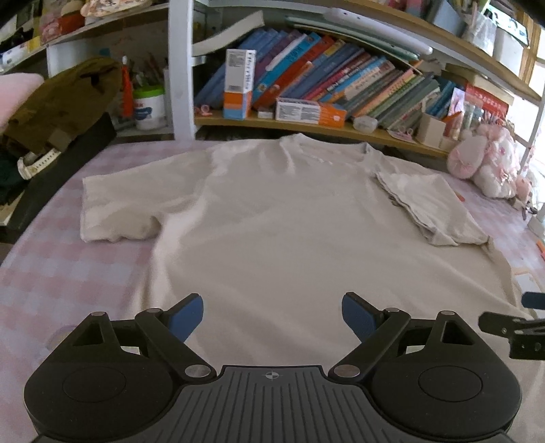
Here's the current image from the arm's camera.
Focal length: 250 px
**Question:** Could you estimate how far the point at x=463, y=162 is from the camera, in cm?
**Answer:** 46.0 cm from the camera.

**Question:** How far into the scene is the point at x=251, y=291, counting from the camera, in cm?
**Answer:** 22.5 cm.

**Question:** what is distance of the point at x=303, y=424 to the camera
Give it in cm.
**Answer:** 4.2 cm.

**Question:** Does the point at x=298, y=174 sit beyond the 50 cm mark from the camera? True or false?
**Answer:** False

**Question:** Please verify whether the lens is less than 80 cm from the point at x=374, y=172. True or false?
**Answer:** True

